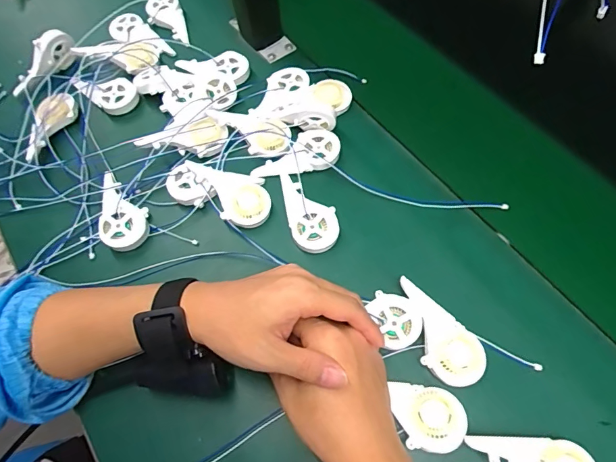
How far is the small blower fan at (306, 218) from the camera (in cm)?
39.6
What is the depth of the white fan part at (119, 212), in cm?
40.7
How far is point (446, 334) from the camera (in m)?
0.325
